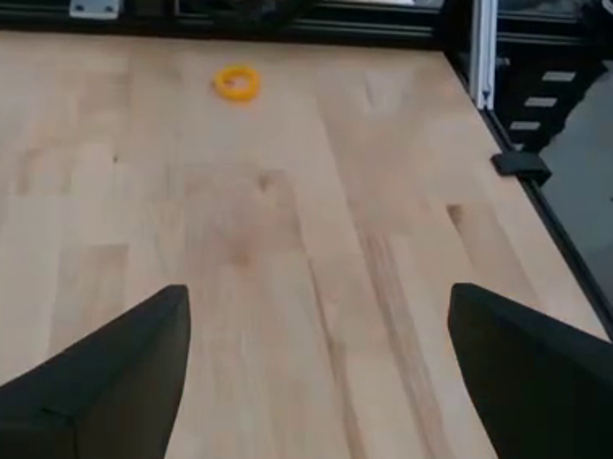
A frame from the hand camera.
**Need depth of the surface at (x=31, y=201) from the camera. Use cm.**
39.6

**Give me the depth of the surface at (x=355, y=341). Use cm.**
38.1

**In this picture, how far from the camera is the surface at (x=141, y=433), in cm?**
7.8

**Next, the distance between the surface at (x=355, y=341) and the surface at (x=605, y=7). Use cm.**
59.9

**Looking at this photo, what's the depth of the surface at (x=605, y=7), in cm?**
69.5

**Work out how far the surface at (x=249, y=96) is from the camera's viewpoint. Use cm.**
52.5

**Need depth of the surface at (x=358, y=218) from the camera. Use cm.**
45.3

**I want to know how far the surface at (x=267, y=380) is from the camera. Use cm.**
34.9

